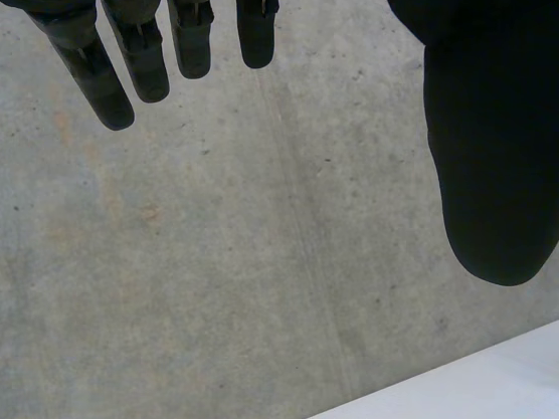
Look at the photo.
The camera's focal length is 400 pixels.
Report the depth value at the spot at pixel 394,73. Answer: about 77.0 cm
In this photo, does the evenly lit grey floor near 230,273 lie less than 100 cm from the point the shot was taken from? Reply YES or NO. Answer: YES
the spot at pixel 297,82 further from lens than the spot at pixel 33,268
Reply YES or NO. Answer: YES
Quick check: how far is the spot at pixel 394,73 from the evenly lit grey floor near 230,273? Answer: about 49.2 cm
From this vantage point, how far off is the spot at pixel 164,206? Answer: about 65.5 cm
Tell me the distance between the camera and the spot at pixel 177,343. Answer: about 64.2 cm
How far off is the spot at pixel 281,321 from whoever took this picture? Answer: about 68.2 cm
